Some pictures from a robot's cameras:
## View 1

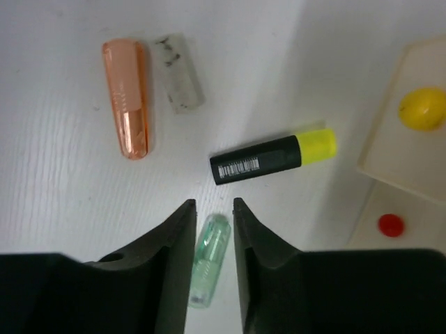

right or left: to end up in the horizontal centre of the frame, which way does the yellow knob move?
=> left
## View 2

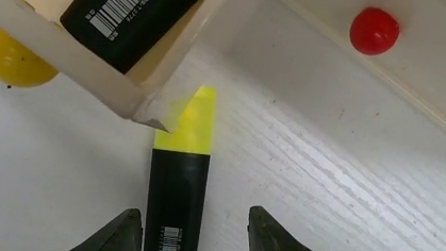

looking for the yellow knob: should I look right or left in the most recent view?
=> left
